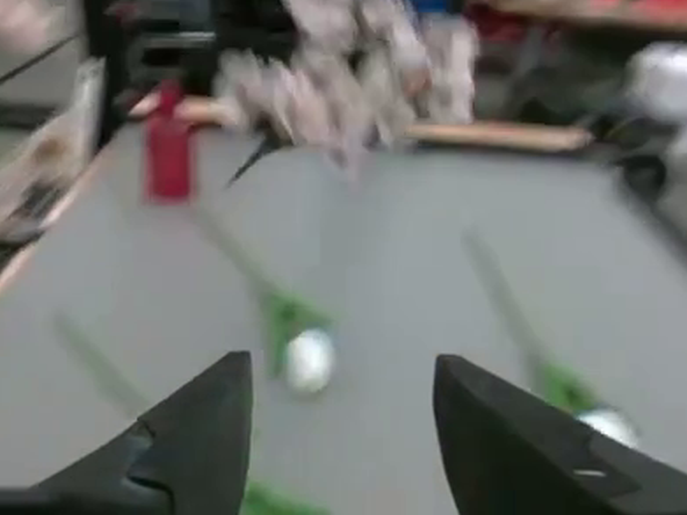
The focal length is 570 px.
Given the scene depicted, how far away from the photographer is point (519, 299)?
0.57 metres

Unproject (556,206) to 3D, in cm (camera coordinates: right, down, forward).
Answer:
(26.9, -6.4, 75.1)

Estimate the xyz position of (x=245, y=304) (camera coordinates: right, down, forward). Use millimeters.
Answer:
(-90, 43, 511)

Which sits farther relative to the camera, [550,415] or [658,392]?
[658,392]

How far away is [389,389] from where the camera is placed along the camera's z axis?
44.8 cm

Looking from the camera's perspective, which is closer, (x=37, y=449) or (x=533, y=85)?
(x=37, y=449)

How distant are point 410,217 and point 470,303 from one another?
16.6cm

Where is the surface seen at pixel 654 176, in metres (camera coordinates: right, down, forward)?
(0.442, -0.115, 0.853)

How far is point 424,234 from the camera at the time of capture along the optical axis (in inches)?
25.77

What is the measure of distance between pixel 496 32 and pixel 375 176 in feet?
12.74

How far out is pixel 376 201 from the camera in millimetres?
712

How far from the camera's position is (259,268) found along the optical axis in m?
0.56

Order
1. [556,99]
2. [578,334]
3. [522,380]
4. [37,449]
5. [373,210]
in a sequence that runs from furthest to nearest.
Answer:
1. [556,99]
2. [373,210]
3. [578,334]
4. [522,380]
5. [37,449]

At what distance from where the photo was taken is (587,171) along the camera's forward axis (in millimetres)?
858

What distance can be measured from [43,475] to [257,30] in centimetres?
32.0

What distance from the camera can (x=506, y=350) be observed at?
50.5cm

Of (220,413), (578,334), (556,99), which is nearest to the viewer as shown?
(220,413)

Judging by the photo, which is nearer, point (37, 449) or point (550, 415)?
point (550, 415)

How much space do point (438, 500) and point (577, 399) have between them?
0.494ft

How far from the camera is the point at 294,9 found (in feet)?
1.24

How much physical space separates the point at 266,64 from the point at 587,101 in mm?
2367

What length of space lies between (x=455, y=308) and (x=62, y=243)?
1.310 ft

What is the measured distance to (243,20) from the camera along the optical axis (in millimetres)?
369
